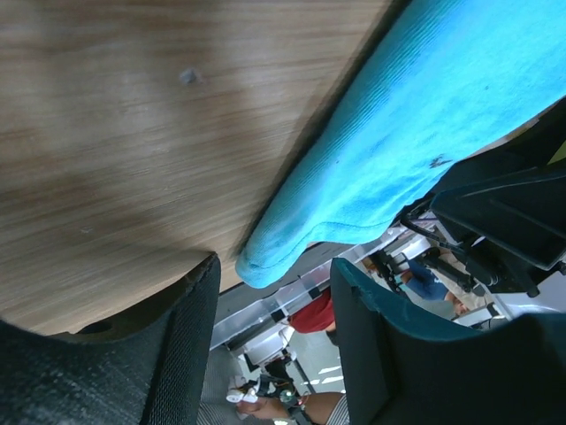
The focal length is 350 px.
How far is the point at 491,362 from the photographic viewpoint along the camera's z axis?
0.042 metres

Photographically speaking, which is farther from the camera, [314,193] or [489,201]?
[489,201]

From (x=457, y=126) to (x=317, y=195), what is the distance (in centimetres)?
6.9

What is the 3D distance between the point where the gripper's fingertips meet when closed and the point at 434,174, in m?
0.096

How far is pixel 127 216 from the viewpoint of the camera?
0.078 meters

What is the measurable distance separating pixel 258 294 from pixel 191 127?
10.61 inches

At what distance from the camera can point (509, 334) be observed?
0.126 ft

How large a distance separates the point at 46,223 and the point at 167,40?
0.042 metres

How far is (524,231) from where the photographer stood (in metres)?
0.223

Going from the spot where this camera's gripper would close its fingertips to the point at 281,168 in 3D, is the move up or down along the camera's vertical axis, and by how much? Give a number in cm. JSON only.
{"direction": "up", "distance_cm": 3.2}

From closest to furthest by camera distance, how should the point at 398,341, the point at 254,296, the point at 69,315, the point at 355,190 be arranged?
the point at 398,341, the point at 69,315, the point at 355,190, the point at 254,296

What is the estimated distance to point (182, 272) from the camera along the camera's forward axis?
0.466 ft

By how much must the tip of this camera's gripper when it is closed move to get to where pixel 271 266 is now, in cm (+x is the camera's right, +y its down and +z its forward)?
(-0.3, 0.6, 1.3)

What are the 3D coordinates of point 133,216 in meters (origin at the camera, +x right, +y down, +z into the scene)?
(-0.035, 0.000, 0.079)

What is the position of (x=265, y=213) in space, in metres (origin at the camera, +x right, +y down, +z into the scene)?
(-0.007, 0.000, 0.132)

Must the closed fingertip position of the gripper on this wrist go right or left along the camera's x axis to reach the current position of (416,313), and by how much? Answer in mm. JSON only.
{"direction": "right", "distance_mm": 34}

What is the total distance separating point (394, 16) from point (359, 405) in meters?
0.094

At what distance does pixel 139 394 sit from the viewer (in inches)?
2.46

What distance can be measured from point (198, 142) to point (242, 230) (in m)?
0.072

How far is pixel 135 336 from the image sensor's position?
6.1cm

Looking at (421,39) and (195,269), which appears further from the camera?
(195,269)

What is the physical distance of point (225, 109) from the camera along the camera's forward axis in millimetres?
63

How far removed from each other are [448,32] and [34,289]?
0.371ft

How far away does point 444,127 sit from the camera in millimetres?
135

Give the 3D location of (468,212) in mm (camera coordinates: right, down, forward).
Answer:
(123, -2, 231)

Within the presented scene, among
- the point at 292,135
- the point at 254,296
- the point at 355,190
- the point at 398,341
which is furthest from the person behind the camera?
the point at 254,296

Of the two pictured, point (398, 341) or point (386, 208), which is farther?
point (386, 208)
